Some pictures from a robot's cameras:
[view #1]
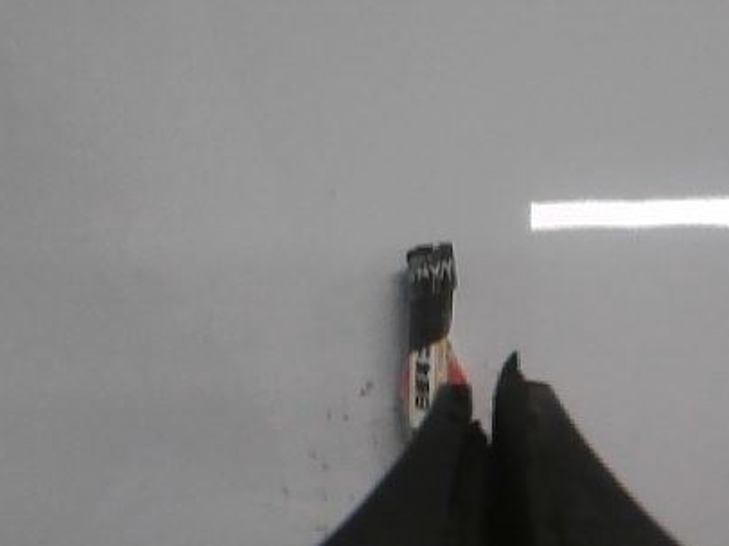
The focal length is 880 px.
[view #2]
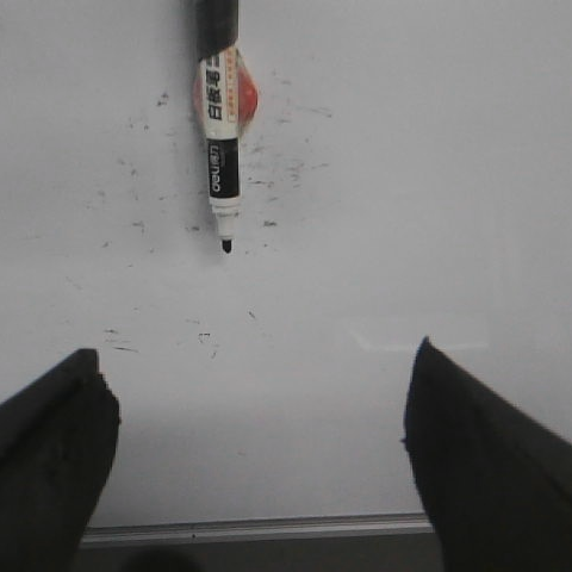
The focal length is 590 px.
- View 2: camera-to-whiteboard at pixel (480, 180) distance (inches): 11.6
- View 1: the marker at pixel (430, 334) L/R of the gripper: left
